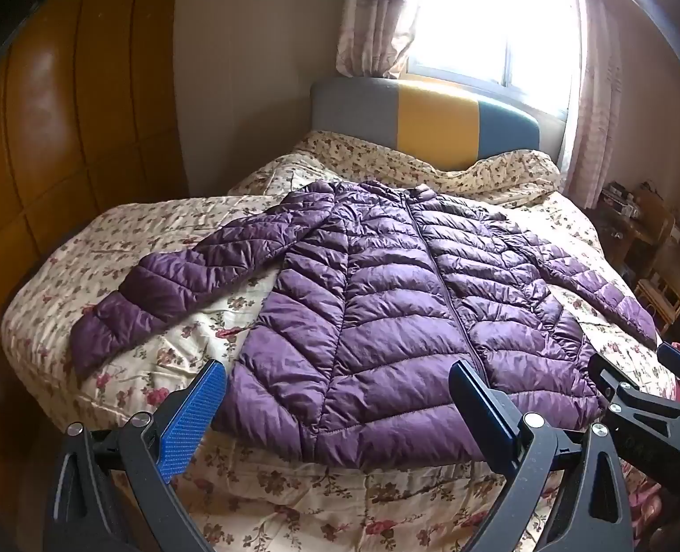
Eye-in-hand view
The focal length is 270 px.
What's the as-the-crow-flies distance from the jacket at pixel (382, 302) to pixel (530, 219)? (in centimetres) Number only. 78.4
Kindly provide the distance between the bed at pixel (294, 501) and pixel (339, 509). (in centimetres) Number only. 4.0
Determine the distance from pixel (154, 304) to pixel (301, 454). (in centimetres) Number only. 25.7
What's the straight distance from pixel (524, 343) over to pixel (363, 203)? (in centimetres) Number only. 39.2
